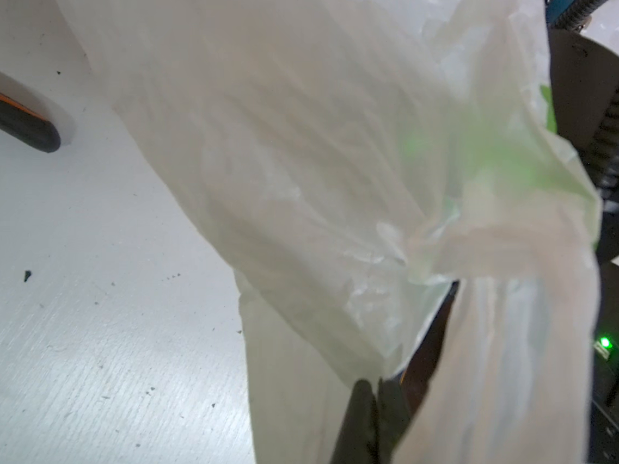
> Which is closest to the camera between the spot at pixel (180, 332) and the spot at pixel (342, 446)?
the spot at pixel (342, 446)
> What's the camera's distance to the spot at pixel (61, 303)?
about 22.3 cm
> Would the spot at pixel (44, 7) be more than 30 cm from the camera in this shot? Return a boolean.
false
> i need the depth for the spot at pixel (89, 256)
about 22.5 cm
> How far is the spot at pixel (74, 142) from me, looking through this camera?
about 21.5 cm
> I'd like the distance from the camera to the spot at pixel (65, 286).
about 22.3 cm
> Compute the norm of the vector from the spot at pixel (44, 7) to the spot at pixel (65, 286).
about 13.4 cm
